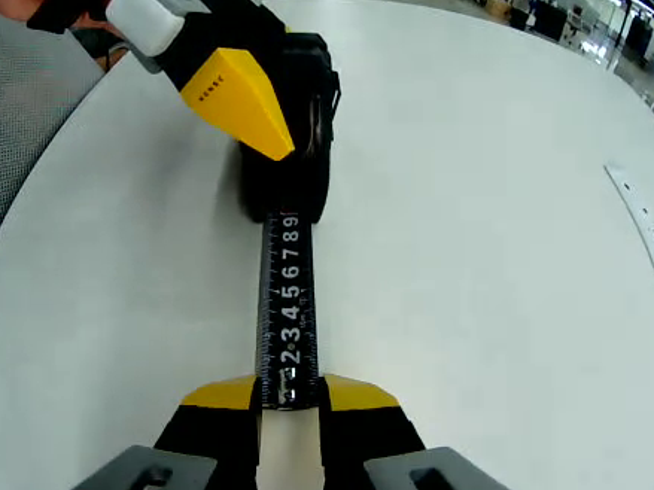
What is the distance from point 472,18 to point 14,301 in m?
0.749

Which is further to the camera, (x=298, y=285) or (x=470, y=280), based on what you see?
(x=470, y=280)

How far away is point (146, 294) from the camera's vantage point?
144mm

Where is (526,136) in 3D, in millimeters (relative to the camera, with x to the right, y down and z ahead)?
(188, -95, 238)

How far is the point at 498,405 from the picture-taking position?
0.409 feet

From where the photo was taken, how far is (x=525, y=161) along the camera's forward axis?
218 mm

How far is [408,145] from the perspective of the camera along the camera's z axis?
0.214 m

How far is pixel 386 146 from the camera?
21.1 cm

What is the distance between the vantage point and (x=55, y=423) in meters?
0.098

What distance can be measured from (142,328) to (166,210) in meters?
0.075

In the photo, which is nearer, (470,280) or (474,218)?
(470,280)

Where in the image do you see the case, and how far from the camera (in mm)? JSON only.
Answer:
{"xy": [309, 179], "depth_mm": 147}

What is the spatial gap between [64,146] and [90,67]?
0.525ft

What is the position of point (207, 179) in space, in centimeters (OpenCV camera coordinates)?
(-7.5, -4.2, 18.8)

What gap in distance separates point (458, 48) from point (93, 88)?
47.8cm

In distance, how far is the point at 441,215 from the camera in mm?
182

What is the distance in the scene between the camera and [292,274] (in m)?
0.132

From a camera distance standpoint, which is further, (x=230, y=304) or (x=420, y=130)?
(x=420, y=130)
